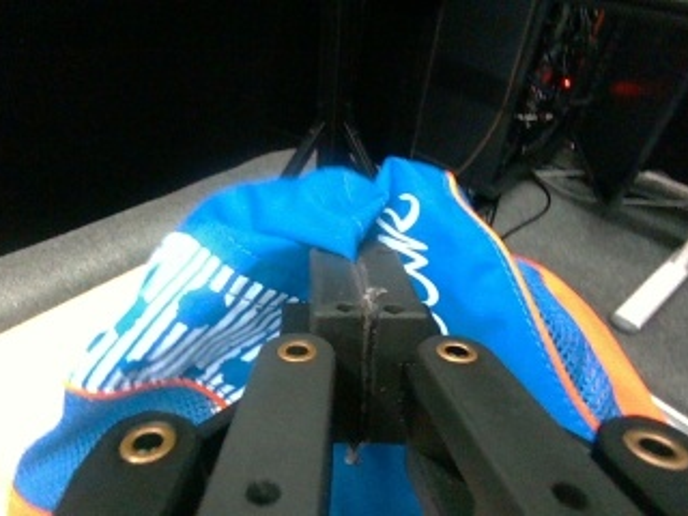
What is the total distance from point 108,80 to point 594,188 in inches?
62.46

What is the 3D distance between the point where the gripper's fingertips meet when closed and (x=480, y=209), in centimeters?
172.1

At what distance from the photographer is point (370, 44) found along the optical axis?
146.1 centimetres

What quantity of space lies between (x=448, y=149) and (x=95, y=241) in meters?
1.119

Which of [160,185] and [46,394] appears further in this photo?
[160,185]

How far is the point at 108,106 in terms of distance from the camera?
1.086 metres

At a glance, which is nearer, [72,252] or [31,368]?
[31,368]

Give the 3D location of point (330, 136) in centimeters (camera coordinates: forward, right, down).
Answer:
(150.9, -4.7, -39.2)

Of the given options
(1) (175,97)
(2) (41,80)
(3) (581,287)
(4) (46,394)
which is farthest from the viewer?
(3) (581,287)

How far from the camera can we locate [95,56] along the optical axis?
1.005m

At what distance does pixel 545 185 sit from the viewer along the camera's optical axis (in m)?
1.883

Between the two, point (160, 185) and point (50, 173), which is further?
point (160, 185)

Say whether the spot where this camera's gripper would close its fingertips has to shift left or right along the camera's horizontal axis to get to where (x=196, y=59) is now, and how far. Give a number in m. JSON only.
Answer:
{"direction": "left", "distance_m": 0.377}

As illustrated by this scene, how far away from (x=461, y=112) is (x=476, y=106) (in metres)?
0.055

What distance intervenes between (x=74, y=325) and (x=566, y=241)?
156.2 centimetres

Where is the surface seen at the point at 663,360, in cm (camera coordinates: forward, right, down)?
(127.4, 81.9, 26.4)

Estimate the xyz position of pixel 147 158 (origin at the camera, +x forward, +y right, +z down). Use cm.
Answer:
(122.6, -53.6, -27.3)

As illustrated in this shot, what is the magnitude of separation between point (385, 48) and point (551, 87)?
674mm

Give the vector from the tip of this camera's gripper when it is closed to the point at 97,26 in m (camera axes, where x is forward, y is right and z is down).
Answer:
(0.865, -0.540, -0.519)

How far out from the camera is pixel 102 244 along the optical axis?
1.288 m

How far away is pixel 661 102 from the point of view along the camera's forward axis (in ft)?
4.357

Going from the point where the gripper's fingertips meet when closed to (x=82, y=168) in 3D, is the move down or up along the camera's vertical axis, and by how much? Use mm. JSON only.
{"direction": "up", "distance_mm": 236}

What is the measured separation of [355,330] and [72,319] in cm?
46.4

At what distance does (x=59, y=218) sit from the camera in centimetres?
115.6

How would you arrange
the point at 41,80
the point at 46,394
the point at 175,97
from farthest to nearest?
the point at 175,97 > the point at 41,80 > the point at 46,394

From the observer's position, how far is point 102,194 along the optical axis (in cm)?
119.9

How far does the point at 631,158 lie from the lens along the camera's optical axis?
1464 millimetres
